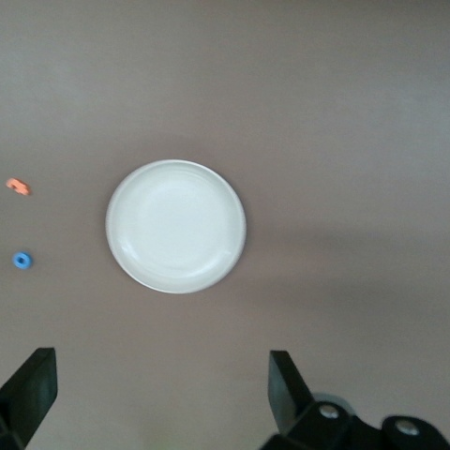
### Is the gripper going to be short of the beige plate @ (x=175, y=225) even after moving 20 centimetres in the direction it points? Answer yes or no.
Yes.

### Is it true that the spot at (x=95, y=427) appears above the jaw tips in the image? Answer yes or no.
No.

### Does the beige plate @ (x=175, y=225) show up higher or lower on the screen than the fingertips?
Higher.

